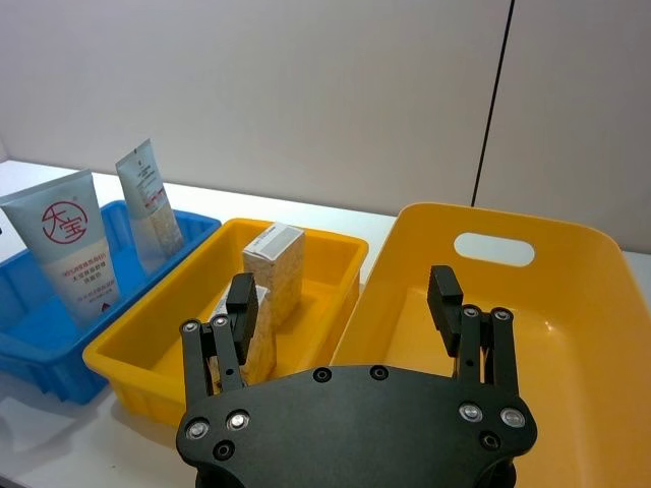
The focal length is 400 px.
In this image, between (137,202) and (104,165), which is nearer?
(137,202)

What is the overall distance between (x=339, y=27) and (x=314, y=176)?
0.741 ft

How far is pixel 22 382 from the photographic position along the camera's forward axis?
0.378 m

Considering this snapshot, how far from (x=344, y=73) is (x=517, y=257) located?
35.0cm

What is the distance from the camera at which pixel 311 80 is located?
585mm

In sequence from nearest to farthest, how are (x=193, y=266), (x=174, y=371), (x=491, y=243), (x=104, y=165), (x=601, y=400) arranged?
(x=601, y=400) < (x=174, y=371) < (x=193, y=266) < (x=491, y=243) < (x=104, y=165)

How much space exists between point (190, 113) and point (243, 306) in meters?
0.602

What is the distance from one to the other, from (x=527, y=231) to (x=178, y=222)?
16.07 inches

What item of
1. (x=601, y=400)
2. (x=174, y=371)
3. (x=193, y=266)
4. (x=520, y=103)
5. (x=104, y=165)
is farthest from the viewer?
(x=104, y=165)

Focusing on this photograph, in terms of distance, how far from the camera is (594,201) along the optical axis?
52.5cm

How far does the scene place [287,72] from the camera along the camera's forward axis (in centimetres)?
59.1

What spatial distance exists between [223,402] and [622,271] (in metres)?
0.364

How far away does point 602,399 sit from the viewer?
32.1cm

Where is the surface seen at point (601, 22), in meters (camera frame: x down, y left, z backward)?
(-0.238, -0.296, -0.428)

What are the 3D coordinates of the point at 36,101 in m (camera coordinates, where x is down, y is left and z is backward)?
(-0.264, 0.543, -0.737)

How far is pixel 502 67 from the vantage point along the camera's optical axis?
1.590 feet

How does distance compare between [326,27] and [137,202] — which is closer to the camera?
[137,202]

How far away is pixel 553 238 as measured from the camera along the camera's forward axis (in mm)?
405

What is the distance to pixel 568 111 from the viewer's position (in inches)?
19.01

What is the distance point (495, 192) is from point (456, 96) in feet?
0.488

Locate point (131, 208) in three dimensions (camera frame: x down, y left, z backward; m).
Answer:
(-0.034, 0.198, -0.402)

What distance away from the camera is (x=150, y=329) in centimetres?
37.7

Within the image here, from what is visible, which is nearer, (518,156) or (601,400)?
(601,400)
